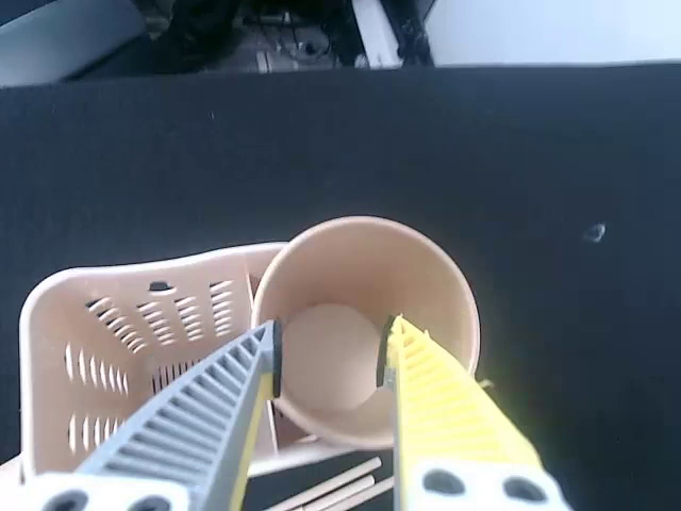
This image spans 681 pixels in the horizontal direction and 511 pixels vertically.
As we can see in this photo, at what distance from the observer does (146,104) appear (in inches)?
17.90

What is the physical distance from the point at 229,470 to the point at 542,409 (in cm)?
38.4

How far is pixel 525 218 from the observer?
480 mm

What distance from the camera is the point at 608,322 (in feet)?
1.47

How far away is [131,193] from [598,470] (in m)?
0.45

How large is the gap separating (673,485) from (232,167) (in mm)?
465

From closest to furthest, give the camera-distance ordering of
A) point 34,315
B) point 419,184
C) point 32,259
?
point 34,315, point 32,259, point 419,184

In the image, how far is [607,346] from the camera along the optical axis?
1.435 ft

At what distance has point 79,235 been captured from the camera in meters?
0.39

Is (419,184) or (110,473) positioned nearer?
(110,473)

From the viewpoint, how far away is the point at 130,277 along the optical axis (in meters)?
0.20

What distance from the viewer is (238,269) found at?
21.8 cm

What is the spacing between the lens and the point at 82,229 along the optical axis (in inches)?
15.63

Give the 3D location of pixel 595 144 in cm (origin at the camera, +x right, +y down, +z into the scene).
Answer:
(29.5, -11.6, 53.8)

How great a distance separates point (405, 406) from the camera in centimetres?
9.7

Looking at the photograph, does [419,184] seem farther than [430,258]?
Yes

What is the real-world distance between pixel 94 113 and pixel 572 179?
1.565 ft

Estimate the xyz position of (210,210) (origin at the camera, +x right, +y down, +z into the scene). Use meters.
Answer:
(-0.104, -0.034, 0.424)

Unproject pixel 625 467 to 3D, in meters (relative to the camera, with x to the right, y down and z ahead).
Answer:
(0.243, 0.179, 0.396)

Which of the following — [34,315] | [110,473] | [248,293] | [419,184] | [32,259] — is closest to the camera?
[110,473]

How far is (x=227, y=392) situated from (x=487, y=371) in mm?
354

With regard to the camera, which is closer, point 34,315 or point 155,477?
point 155,477

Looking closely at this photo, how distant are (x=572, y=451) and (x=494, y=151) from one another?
291mm
